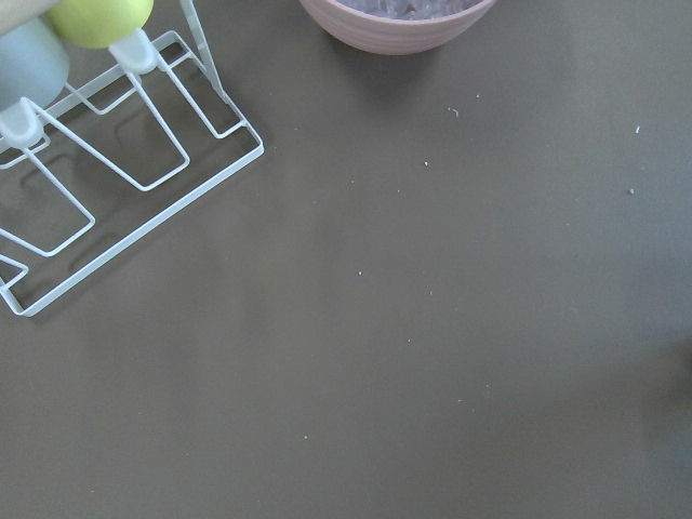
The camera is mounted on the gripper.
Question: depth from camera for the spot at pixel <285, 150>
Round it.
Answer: 43 centimetres

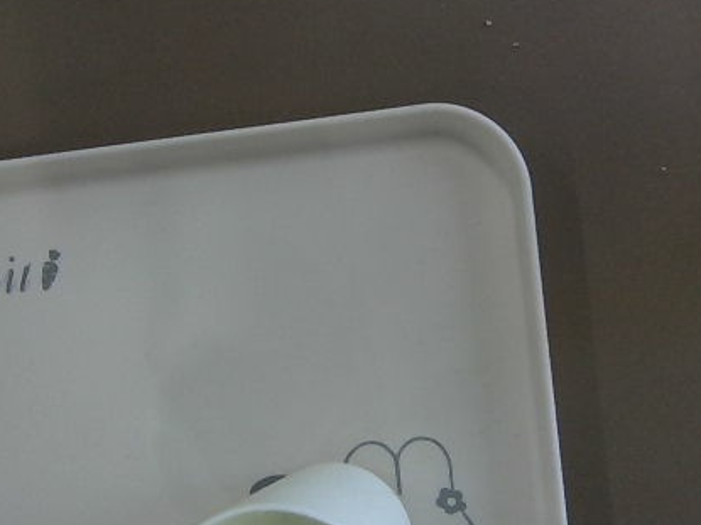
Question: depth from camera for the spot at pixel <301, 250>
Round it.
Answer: 30 centimetres

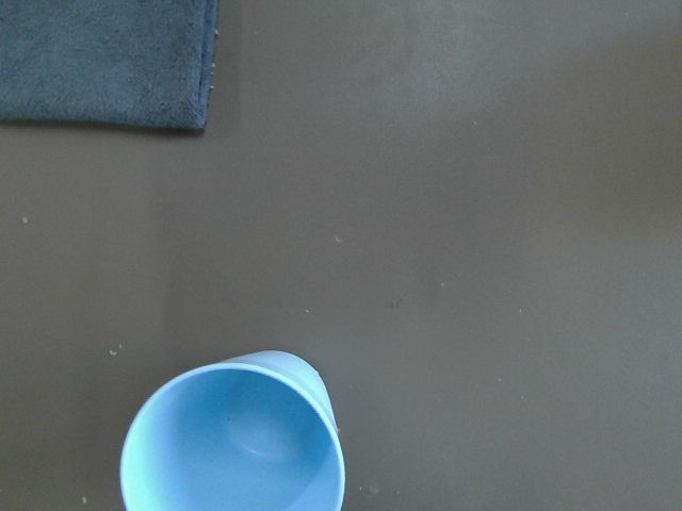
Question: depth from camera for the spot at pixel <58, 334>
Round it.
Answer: 26 centimetres

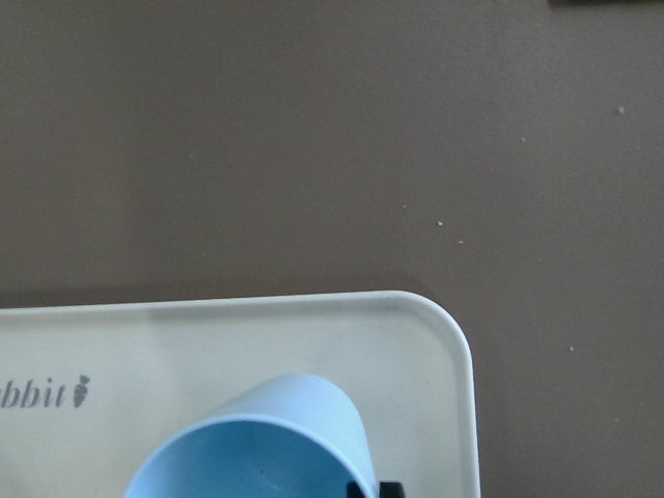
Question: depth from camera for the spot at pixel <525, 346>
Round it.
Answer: 22 centimetres

